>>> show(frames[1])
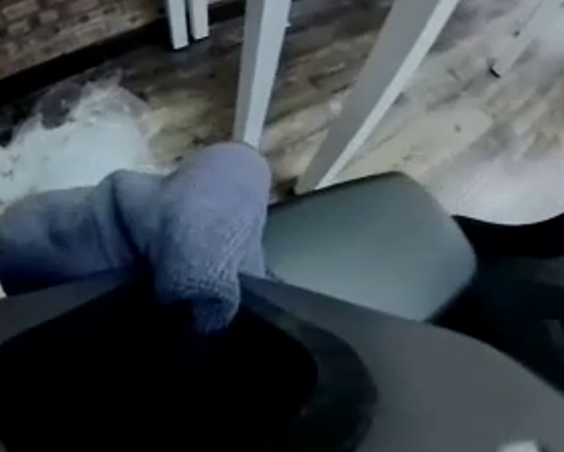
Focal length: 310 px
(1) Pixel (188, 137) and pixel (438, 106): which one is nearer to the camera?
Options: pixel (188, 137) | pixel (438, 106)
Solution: pixel (188, 137)
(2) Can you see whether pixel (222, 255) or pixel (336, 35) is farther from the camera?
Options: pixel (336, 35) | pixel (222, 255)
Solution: pixel (336, 35)
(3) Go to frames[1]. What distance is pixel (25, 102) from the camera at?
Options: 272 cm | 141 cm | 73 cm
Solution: 73 cm
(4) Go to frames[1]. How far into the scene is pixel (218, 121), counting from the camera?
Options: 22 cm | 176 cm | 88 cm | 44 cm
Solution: 88 cm
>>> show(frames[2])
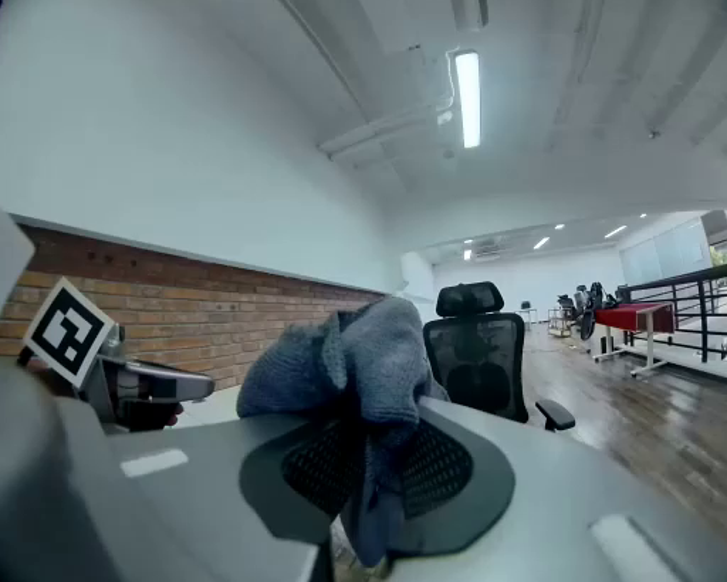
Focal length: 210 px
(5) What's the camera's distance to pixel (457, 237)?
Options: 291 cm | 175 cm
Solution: 291 cm
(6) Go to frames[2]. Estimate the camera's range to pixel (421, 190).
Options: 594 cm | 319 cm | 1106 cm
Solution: 319 cm
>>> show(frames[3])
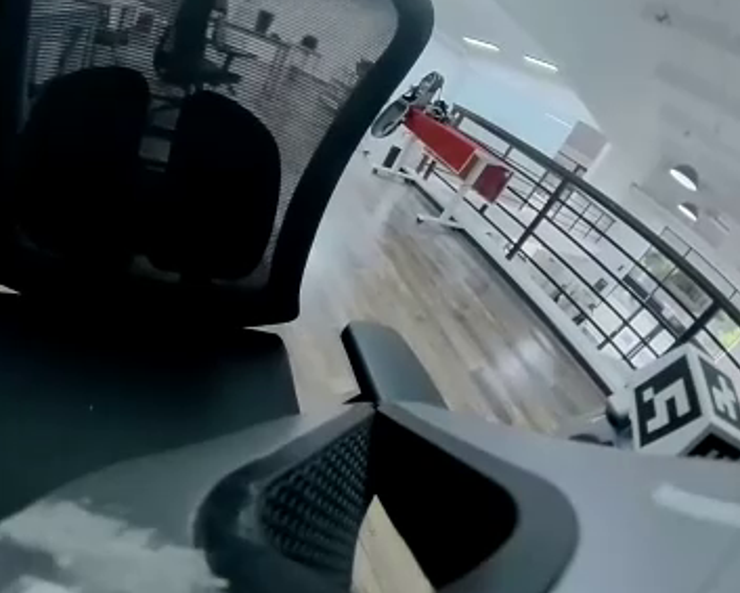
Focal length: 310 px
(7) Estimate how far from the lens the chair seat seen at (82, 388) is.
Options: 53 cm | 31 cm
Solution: 31 cm
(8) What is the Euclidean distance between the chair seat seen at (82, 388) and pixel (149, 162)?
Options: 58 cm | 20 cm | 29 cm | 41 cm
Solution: 29 cm
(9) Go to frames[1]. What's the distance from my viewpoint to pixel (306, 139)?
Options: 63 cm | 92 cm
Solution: 92 cm
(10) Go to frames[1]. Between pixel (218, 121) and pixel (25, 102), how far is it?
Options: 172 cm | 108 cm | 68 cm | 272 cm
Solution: 68 cm
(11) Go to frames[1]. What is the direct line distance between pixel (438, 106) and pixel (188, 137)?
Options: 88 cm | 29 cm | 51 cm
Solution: 88 cm
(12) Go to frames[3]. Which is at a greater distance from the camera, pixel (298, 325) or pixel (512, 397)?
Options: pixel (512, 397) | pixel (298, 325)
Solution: pixel (512, 397)
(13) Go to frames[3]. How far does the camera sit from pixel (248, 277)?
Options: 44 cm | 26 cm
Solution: 44 cm
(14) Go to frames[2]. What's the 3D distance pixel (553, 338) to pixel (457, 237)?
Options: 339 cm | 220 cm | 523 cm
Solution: 339 cm
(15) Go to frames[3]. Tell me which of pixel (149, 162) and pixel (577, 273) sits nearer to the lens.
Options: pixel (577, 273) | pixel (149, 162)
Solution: pixel (149, 162)
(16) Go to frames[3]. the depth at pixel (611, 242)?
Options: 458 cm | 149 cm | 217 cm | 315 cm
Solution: 217 cm
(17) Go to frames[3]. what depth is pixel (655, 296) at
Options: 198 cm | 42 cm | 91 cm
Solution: 198 cm
